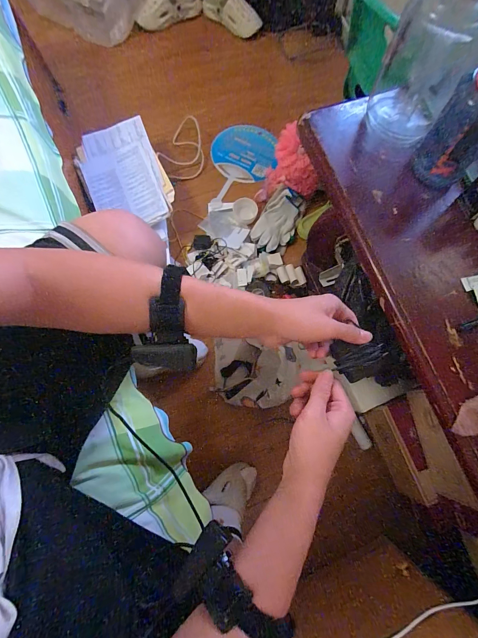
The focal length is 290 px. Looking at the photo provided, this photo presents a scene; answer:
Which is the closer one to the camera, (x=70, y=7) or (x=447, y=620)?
(x=447, y=620)

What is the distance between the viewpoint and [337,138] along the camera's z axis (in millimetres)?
577

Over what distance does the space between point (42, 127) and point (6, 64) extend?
122mm

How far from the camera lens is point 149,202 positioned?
0.99 meters

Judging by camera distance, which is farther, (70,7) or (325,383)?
(70,7)

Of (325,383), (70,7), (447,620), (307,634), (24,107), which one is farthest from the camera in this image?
(70,7)

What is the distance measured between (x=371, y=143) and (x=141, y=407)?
26.05 inches

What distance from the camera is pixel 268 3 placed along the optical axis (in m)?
1.29

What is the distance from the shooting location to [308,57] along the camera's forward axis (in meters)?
1.31

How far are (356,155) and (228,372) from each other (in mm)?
634

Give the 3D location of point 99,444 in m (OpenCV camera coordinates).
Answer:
(-0.221, 0.206, 0.469)

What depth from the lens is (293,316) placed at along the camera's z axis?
13.06 inches

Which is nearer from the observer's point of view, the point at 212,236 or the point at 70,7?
the point at 212,236

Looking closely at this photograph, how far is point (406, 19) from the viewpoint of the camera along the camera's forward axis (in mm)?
471

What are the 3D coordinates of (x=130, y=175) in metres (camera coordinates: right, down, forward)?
(-0.341, -0.447, 1.015)

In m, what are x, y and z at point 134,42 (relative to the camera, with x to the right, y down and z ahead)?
(-0.408, -1.092, 1.322)

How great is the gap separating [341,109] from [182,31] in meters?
1.09

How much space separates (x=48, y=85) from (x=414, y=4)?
1.24 m

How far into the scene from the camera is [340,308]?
36.1cm

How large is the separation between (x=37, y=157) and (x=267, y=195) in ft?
2.13

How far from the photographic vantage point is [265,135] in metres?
1.19

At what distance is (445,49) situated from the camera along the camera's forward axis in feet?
1.44

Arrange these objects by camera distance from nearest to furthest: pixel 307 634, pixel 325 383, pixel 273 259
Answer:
pixel 325 383 < pixel 307 634 < pixel 273 259
